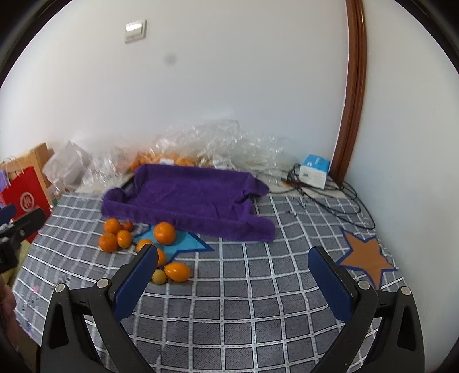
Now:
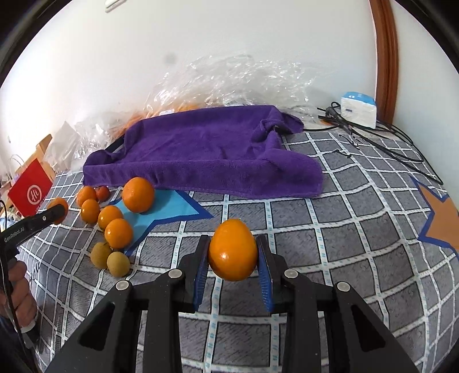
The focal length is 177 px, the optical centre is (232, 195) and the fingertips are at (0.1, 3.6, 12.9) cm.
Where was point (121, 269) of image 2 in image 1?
[163, 279]
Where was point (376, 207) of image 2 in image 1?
[305, 248]
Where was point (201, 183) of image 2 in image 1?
[205, 230]
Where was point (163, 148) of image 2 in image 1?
[170, 195]
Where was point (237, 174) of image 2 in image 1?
[228, 227]
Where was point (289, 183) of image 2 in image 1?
[256, 233]
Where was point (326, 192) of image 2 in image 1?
[277, 238]
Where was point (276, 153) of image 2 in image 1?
[250, 218]
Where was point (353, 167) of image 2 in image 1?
[296, 223]
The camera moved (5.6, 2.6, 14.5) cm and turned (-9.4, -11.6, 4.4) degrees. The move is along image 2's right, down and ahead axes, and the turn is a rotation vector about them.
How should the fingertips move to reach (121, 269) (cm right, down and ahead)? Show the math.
In image 1: (163, 279)
Lens distortion: too large to triangulate
Depth by eye ≈ 12.8 cm
Right of the camera ≈ -10.2 cm
Down from the camera ≈ 6.7 cm
Offset = (right, down, depth) - fingertips = (-10.2, 6.7, 12.8) - (0.1, 3.6, 12.9) = (-10.3, 3.1, -0.1) cm
Between the fingers? no
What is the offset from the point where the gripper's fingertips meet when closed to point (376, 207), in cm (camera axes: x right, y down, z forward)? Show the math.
In image 1: (305, 248)
Lens distortion: too large to triangulate
Depth by eye ≈ 13.8 cm
Right of the camera ≈ 14.9 cm
Down from the camera ≈ 1.2 cm
Offset = (right, down, depth) - fingertips = (14.9, 1.2, 13.8) - (0.1, 3.6, 12.9) = (14.8, -2.4, 0.9) cm
Between the fingers? no
